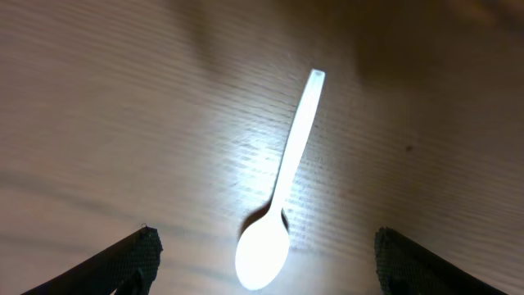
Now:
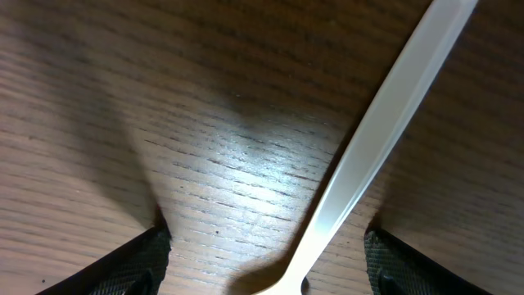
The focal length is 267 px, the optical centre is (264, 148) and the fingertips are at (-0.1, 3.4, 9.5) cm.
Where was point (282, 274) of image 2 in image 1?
[269, 208]
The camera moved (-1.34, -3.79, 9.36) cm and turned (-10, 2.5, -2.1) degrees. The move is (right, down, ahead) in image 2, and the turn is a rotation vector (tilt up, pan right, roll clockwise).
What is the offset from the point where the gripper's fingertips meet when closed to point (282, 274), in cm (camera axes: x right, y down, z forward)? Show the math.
Same point in image 1: (269, 208)
Lens distortion: small
Corrected for the turn = (269, 208) rotated by (10, -2.5, 2.1) degrees = (256, 160)
Parallax in y = 160 - 274 = -114 px
Pixels from centre = 160 - 148 = 12 px
Depth = (focal length * move down - pixels from centre * move ahead) / parallax = (267 * (-3.79) - 12 * 9.36) / (-114) = (-1011.93 - 112.32) / (-114) = -1124.25 / (-114) = 9.9 cm
Right of the camera = (x - centre x) * depth / focal length = (282 - 264) * 9.9 / 267 = 0.7 cm
Down from the camera = (y - centre y) * depth / focal length = (274 - 148) * 9.9 / 267 = 4.7 cm
Offset = (right, down, depth) - fingertips = (0.7, 4.7, 9.9) - (-0.1, 3.4, 9.5) = (0.8, 1.3, 0.4) cm
Between the fingers? maybe
